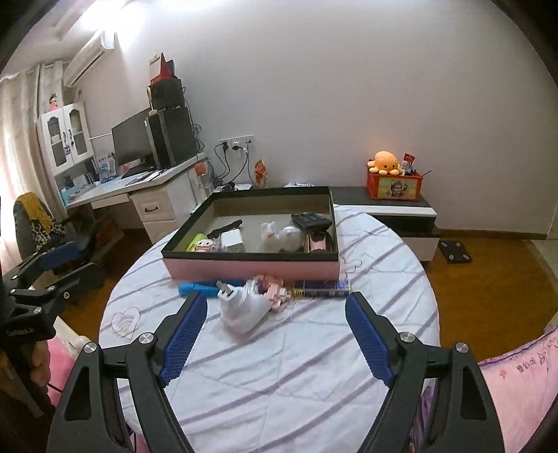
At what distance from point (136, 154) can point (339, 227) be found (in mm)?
1630

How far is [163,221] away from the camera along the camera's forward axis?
114.5 cm

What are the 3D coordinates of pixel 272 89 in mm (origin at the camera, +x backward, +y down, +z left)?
(-1087, -918, 11)

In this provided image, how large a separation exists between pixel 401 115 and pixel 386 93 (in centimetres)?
16.7

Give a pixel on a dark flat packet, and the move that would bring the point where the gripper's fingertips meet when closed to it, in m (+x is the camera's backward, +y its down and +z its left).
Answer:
(321, 288), offset (-0.147, 0.030, -0.061)

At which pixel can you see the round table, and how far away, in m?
[279, 366], 0.204 m

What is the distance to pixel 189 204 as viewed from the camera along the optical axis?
1252 mm

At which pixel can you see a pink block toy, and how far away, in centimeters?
(272, 289), 27.7 centimeters

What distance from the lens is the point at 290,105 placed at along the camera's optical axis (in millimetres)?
1135

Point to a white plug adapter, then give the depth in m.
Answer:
(241, 310), 0.236 m

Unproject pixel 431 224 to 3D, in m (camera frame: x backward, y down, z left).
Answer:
(-0.990, -0.082, -0.896)

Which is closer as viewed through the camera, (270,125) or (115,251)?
(270,125)

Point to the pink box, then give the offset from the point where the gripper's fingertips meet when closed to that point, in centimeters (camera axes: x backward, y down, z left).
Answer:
[251,270], offset (-17.2, 0.8, 3.4)

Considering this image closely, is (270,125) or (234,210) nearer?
(234,210)

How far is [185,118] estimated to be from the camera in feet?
3.830

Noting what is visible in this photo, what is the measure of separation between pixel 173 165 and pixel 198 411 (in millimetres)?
1285

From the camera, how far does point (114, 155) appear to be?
60.36 inches

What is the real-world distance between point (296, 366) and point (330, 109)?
4.337 ft

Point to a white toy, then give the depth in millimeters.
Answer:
(281,237), 340 millimeters

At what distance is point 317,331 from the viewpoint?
0.771 feet

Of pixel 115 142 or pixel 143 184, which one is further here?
pixel 115 142

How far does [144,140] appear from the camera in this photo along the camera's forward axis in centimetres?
124.6

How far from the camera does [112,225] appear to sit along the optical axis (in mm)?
1939
